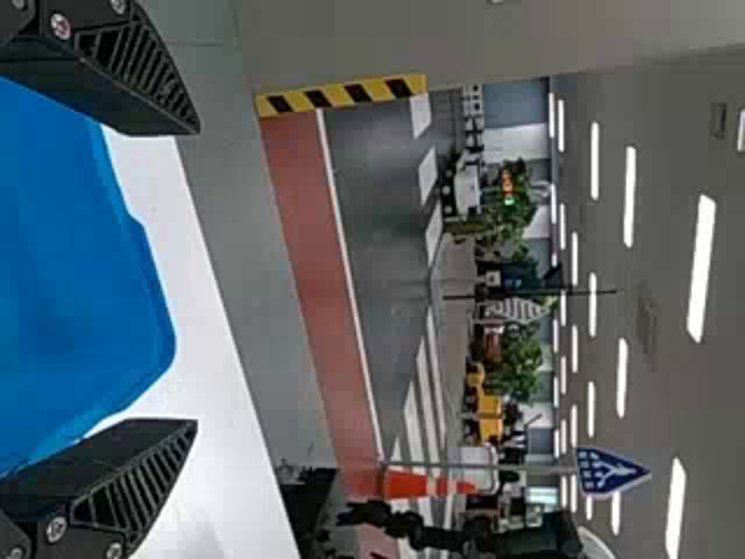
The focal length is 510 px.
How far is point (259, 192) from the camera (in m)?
2.336
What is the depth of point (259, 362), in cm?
225.2
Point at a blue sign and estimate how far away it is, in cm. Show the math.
Location: (608, 473)
Opposite edges: (578, 472), (650, 472)
Apparent size = 650 - 578 = 72 px
True size ≈ 48.1 cm
Distance from the camera = focal length · true size / apparent size = 510 · 48.1 / 72 = 340.7 cm
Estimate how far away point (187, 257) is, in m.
0.564
